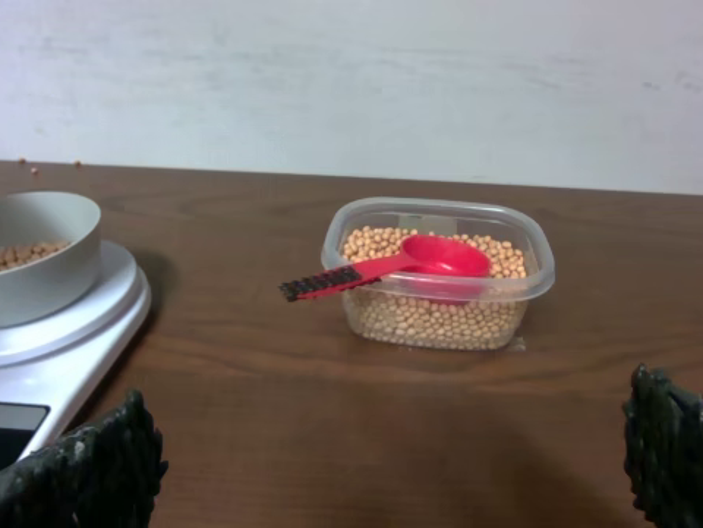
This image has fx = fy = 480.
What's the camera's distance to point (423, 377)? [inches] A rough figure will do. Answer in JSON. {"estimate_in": 13}
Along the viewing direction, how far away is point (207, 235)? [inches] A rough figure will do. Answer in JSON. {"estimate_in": 19}
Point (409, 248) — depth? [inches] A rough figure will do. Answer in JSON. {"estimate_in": 13}
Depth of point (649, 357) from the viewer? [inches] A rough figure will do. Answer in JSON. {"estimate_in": 13}
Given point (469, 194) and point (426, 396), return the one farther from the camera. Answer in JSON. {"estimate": "point (469, 194)"}
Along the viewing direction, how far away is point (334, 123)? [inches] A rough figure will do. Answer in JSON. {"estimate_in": 23}
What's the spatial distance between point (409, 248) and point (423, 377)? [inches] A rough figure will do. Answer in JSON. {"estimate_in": 4}
